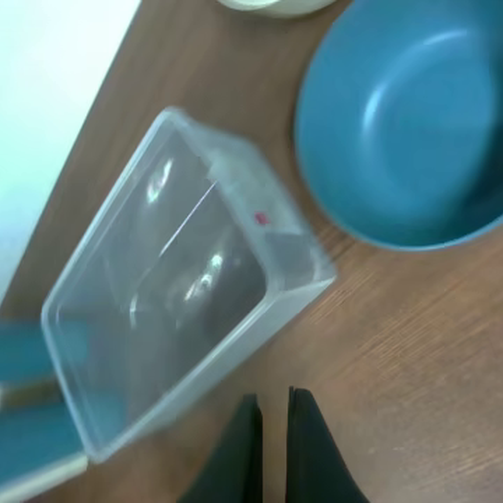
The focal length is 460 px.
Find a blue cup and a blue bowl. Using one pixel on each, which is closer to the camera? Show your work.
Blue cup: pixel (18, 440), depth ≈ 49.5 cm
Blue bowl: pixel (443, 95), depth ≈ 31.6 cm
Comparison: 31.6 < 49.5
Answer: blue bowl
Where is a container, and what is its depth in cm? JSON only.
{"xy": [199, 266], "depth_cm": 49.2}
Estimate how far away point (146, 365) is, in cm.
55.0
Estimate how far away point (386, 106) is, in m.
0.34
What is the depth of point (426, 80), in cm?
32.3
